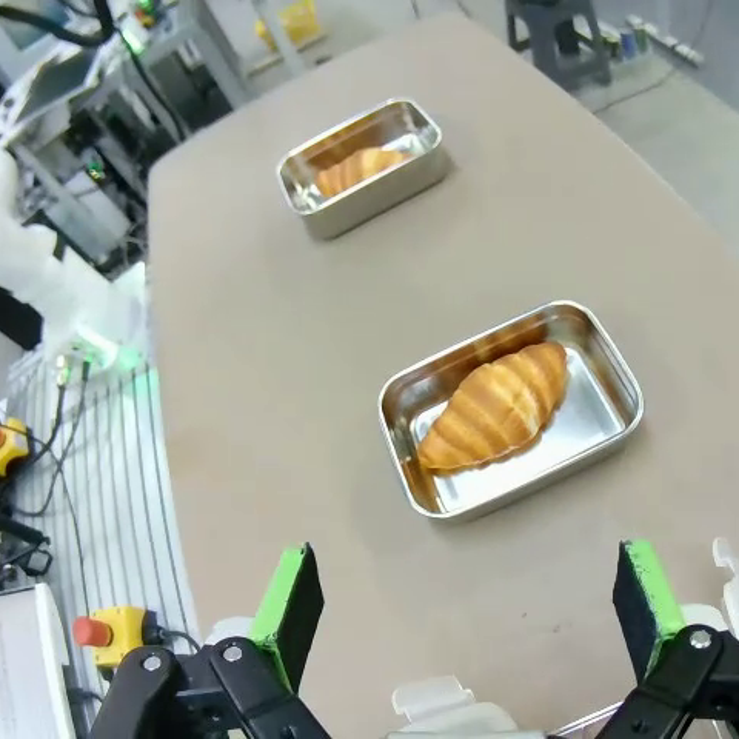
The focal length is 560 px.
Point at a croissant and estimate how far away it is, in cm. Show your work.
Pixel: (505, 401)
Opposite edges: (422, 439), (565, 381)
Size in the image = √((565 − 422)² + (439 − 381)²) = 154 px
Actual size ≈ 12.3 cm
Distance = focal length × actual size ÷ size in the image = 560 × 12.3 ÷ 154 = 44.7 cm
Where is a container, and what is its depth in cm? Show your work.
Pixel: (601, 411)
Opposite edges: (395, 464), (622, 358)
Size in the image = √((622 − 395)² + (464 − 358)²) = 251 px
Actual size ≈ 19.0 cm
Distance = focal length × actual size ÷ size in the image = 560 × 19.0 ÷ 251 = 42.4 cm
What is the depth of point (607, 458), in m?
0.420
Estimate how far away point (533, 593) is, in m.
0.390
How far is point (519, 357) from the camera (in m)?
0.438
